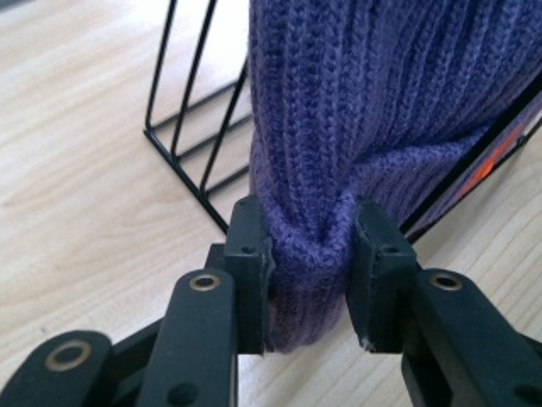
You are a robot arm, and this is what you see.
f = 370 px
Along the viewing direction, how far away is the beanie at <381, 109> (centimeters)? 7.9 cm
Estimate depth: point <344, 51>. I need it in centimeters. 6.6 cm
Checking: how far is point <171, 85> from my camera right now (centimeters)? 25.8 cm
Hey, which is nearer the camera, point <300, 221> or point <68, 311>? point <300, 221>
